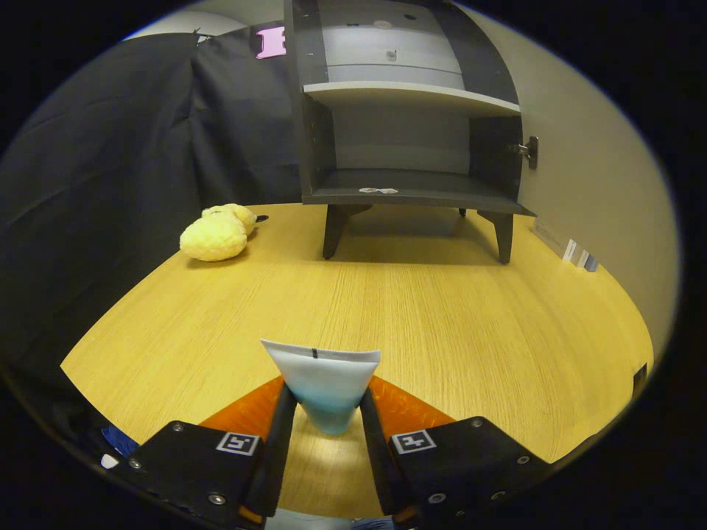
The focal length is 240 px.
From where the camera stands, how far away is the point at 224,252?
38.2 centimetres

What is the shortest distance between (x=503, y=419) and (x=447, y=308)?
171mm

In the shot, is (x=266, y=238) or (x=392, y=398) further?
(x=266, y=238)

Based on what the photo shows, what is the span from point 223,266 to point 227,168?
25.32 inches

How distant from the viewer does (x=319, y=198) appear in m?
0.31

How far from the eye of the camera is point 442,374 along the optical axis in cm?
19.3

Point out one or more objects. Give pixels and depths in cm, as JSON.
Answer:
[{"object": "pale blue pouch", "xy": [324, 383], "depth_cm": 9.9}]

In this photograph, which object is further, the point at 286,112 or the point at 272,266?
the point at 286,112

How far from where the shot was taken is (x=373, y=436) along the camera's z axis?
0.08m

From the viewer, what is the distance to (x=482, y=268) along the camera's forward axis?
36.0cm

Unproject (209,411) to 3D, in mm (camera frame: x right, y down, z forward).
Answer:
(-126, 151, 148)

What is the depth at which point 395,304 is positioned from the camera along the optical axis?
28.9 centimetres

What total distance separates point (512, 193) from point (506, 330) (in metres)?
0.24

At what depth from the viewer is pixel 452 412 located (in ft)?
0.51

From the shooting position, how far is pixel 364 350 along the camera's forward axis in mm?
225

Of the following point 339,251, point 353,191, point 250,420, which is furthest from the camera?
point 339,251

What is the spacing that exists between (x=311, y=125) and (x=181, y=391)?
42.6cm

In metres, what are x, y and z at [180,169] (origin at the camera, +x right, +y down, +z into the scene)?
(-0.652, -0.437, 0.681)
